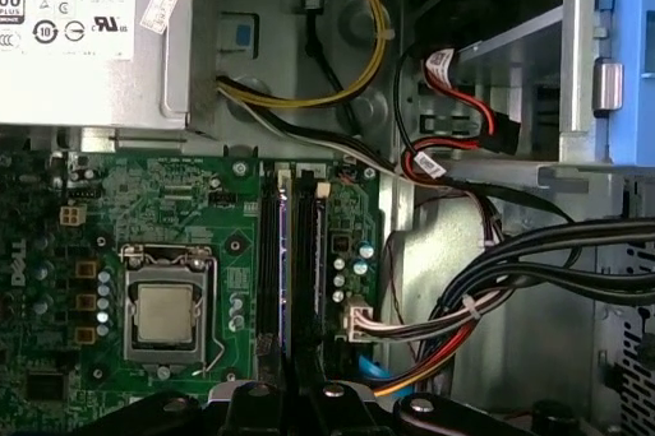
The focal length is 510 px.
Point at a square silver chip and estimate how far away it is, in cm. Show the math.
Position in the image: (164, 320)
Opposite edges: (164, 284), (164, 343)
Size in pixels = 343 - 284 = 59 px
Physical size: about 3.3 cm
Depth = focal length * physical size / size in pixels = 510 * 3.3 / 59 = 28.5 cm
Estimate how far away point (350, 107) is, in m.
0.29
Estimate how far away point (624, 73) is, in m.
0.14
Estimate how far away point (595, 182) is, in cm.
24.5
